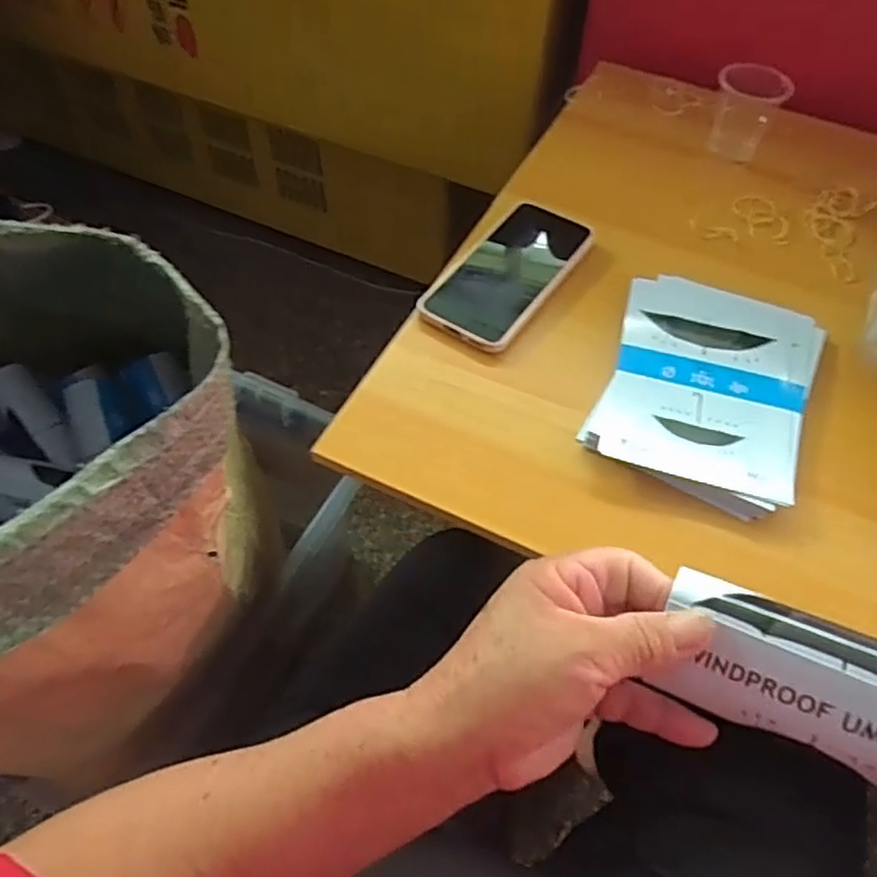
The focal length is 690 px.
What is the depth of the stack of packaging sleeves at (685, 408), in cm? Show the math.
Edge pixels: (577, 435), (794, 501)
True span across the line of sight ≈ 16.0 cm
Span in the image = √((794 - 577)² + (501 - 435)²) = 227 px
Distance = focal length · true span / span in the image = 690 · 16.0 / 227 = 48.6 cm
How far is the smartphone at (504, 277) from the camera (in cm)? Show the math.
Edge pixels: (557, 214), (454, 334)
True span across the line of sight ≈ 12.6 cm
Span in the image = √((557 - 454)² + (334 - 214)²) = 158 px
Distance = focal length · true span / span in the image = 690 · 12.6 / 158 = 55.0 cm
